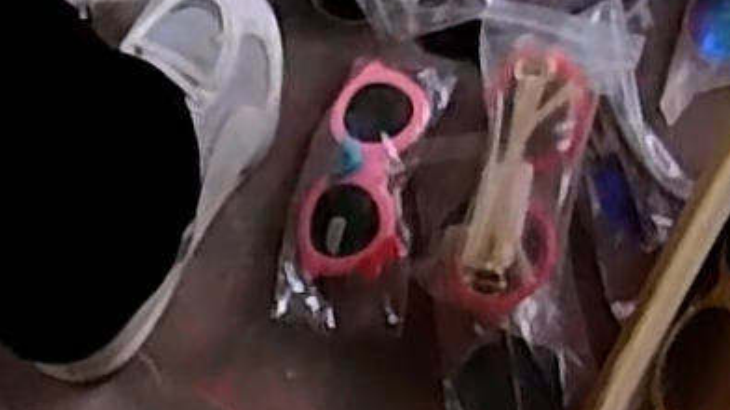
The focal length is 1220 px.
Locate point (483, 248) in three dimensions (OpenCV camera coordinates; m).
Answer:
(0.063, 0.023, 0.652)

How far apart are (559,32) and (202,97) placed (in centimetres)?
20.1

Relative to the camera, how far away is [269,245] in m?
0.699

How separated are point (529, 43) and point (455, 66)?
0.068m

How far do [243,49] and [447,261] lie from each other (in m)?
0.174

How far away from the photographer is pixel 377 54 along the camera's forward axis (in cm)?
73.0

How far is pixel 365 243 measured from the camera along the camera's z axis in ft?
2.222

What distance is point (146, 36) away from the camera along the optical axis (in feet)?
2.289

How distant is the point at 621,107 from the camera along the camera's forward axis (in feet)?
2.215

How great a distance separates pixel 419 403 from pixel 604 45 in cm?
22.0

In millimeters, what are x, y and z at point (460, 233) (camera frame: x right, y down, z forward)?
(53, 16, 669)

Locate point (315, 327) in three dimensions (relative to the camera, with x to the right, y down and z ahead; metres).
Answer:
(-0.027, 0.067, 0.677)

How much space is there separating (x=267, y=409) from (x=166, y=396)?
5.7cm

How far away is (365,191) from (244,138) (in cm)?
8.4

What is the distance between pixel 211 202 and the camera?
2.338ft

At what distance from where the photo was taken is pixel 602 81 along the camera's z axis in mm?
667

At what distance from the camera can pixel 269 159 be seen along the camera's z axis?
715mm

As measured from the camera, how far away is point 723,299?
0.599m
